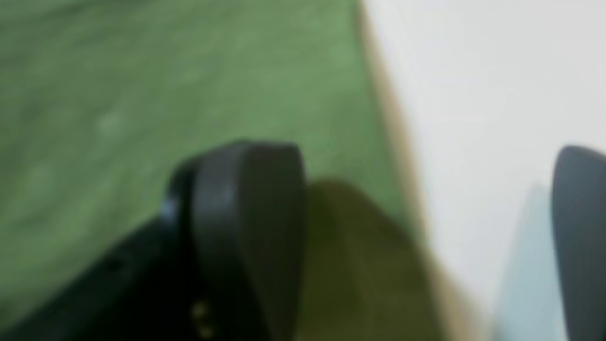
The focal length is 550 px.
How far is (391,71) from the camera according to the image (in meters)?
0.128

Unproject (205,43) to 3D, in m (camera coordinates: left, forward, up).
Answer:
(0.023, 0.150, 0.031)

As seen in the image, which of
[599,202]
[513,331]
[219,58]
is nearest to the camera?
[599,202]

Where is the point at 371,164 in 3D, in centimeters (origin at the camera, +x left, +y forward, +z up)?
(-1.6, 12.4, 0.1)

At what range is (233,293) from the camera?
8.3 centimetres

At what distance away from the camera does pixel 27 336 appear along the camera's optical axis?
7.1 cm

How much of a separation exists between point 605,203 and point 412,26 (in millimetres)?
68

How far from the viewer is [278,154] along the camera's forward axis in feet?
0.326

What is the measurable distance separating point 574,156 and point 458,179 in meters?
0.031

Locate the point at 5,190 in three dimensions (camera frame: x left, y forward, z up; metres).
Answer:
(0.073, 0.159, -0.006)

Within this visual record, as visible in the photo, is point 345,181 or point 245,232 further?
point 345,181

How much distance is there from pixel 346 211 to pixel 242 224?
46 mm

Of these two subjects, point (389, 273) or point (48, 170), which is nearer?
point (389, 273)

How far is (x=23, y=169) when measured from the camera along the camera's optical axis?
15.9 centimetres

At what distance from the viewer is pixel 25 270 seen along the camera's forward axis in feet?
0.492

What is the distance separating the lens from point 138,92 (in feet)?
0.506

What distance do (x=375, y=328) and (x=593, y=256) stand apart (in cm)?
5.2

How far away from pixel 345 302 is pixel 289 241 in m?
0.028

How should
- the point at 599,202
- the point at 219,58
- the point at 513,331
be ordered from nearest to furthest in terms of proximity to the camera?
the point at 599,202 → the point at 513,331 → the point at 219,58

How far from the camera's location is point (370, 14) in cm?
13.3

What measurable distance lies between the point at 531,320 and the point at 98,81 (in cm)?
12.4

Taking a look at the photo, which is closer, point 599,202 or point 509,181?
point 599,202

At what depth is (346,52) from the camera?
0.434 ft
